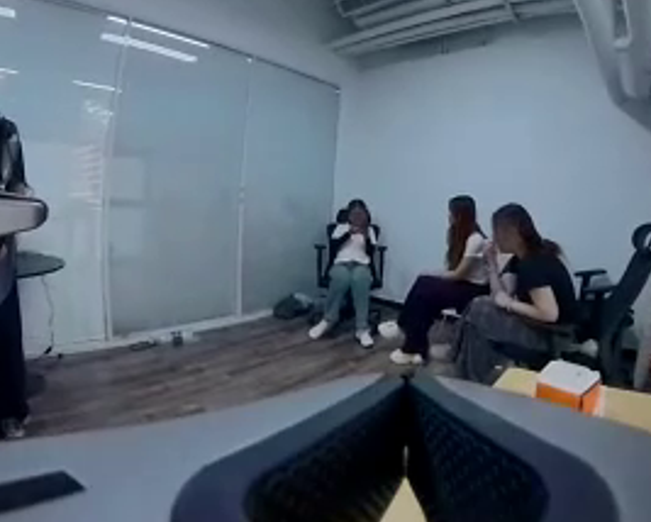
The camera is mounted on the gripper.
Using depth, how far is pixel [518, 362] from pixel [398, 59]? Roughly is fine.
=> About 311 centimetres apart.
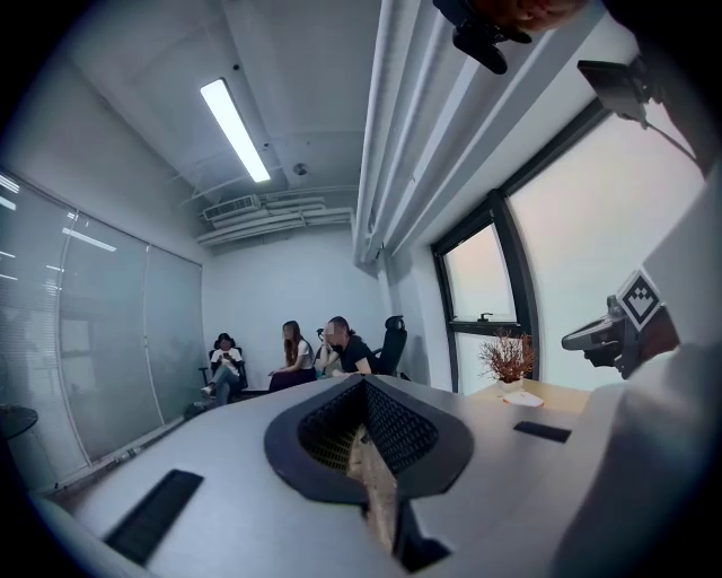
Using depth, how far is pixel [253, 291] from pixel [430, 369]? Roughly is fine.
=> About 283 centimetres apart.
